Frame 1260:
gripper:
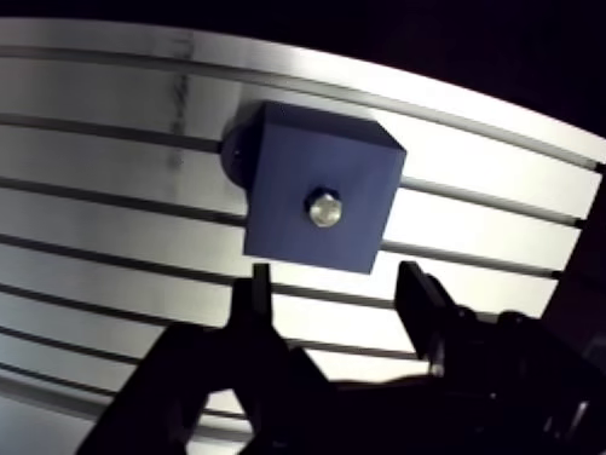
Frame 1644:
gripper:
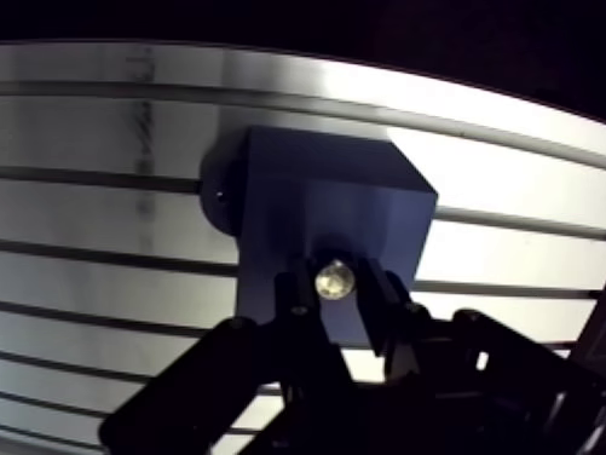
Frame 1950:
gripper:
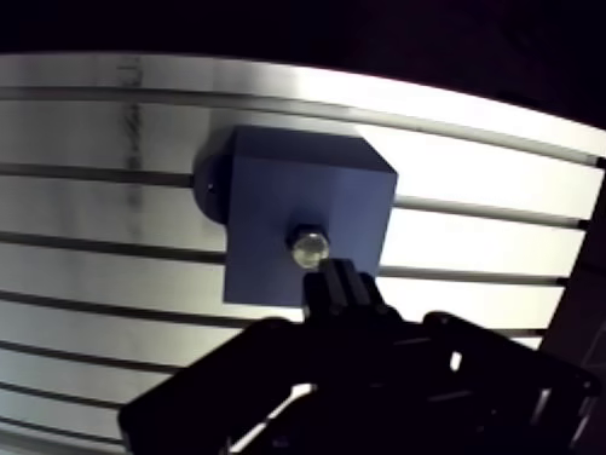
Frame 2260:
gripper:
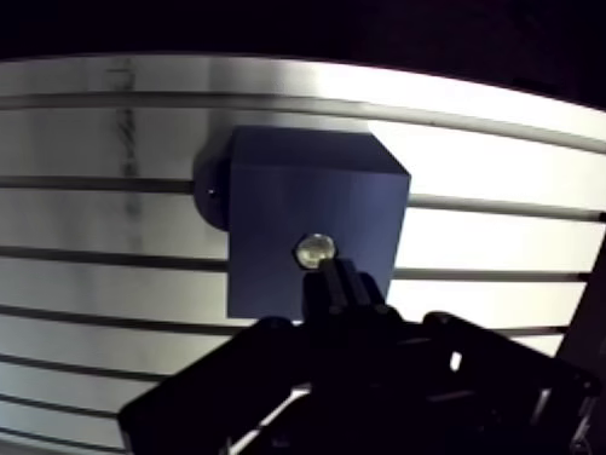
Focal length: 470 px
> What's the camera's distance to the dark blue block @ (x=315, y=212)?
About 19.2 cm.
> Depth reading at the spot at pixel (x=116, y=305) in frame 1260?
It's 34.6 cm away.
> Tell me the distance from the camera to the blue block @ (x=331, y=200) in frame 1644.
Close to 17.5 cm.
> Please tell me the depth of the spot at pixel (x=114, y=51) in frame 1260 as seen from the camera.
It's about 26.6 cm away.
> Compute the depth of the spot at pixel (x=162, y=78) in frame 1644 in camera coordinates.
21.3 cm.
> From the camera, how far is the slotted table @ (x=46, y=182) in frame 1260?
About 29.6 cm.
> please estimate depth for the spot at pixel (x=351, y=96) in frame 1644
I'd estimate 22.6 cm.
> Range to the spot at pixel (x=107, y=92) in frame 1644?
Roughly 21.7 cm from the viewpoint.
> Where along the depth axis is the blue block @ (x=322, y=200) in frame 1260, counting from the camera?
Looks like 23.4 cm.
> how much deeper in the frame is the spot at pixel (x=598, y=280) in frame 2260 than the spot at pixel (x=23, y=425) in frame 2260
The spot at pixel (x=598, y=280) in frame 2260 is farther by 124.8 cm.
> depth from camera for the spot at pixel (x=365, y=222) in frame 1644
Around 18.0 cm.
